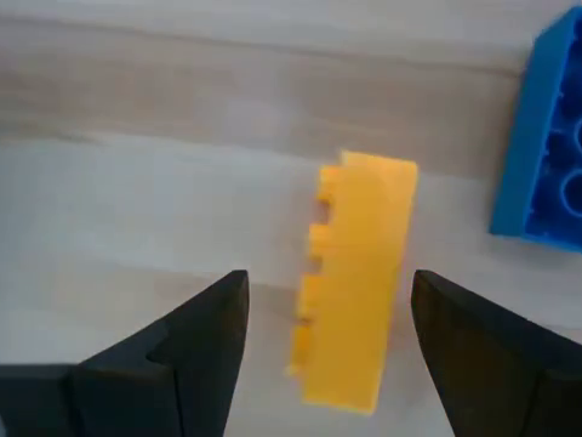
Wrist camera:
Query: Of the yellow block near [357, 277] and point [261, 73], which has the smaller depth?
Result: The yellow block near [357, 277].
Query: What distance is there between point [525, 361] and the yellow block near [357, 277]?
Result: Approximately 48 millimeters.
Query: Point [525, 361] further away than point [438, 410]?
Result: No.
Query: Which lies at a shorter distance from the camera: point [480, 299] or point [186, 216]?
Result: Point [480, 299].
